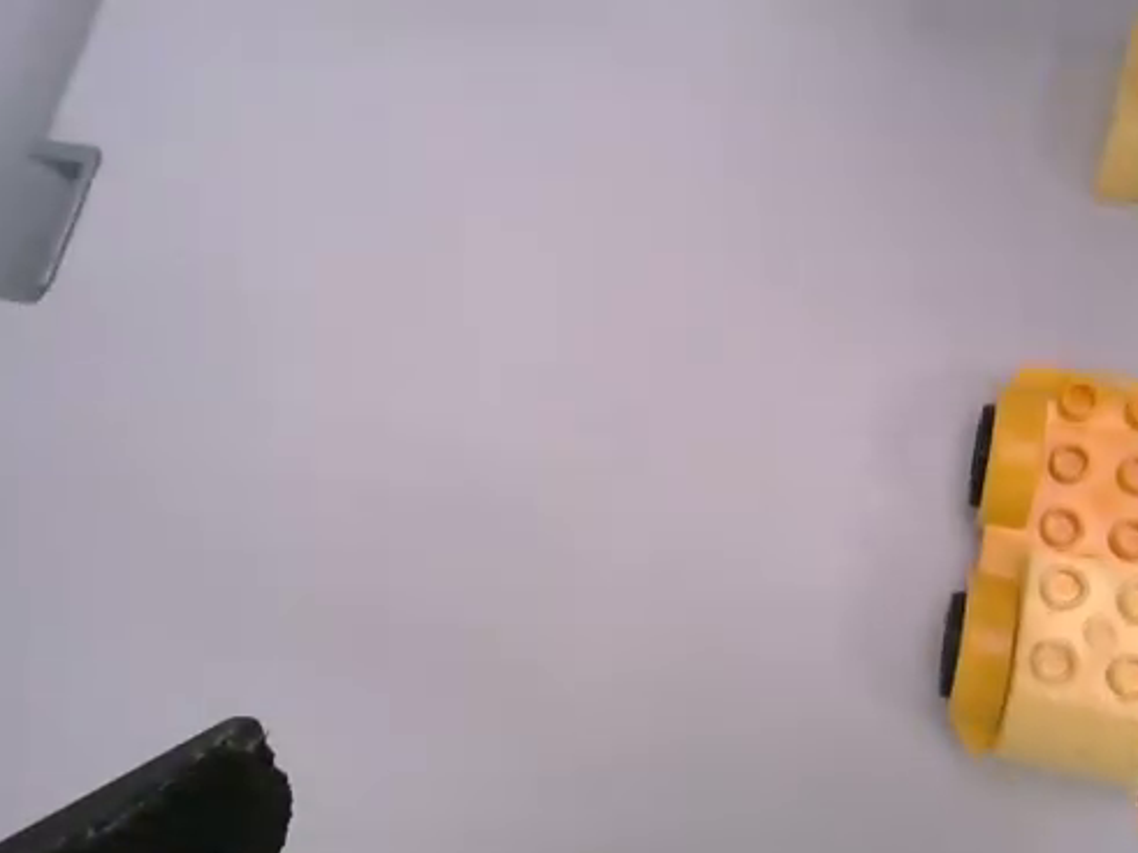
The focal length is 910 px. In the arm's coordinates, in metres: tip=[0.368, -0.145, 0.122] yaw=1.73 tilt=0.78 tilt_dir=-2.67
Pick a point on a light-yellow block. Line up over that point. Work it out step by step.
Light-yellow block: at (1097, 659)
Where the gripper would land: (884, 729)
Gap right in the picture ≈ 0.051 m
Gap up in the picture ≈ 0.015 m
Picture right, in the arm's axes = (cos(yaw), sin(yaw)) = (cos(1.73), sin(1.73)) = (-0.159, 0.987)
Picture up, in the arm's axes = (-sin(yaw), cos(yaw)) = (-0.987, -0.159)
Move = gap right × picture right + gap up × picture up = 0.051 × (-0.159, 0.987) + 0.015 × (-0.987, -0.159) = (-0.023, 0.048) m
Target = tip + move = (0.368, -0.145) + (-0.023, 0.048) = (0.345, -0.097) m
Length of the move = √((-0.023)² + 0.048²) = 0.053 m
Lined up before moving (within 0.02 m)? 0.053 ≥ 0.02, so no
